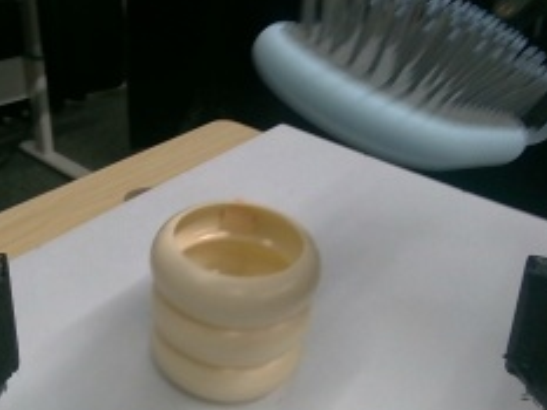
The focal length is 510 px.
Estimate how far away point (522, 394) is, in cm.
35.4
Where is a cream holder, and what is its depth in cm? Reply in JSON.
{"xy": [235, 256], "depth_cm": 34.8}
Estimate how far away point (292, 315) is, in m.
0.291
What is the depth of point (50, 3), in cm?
208.2
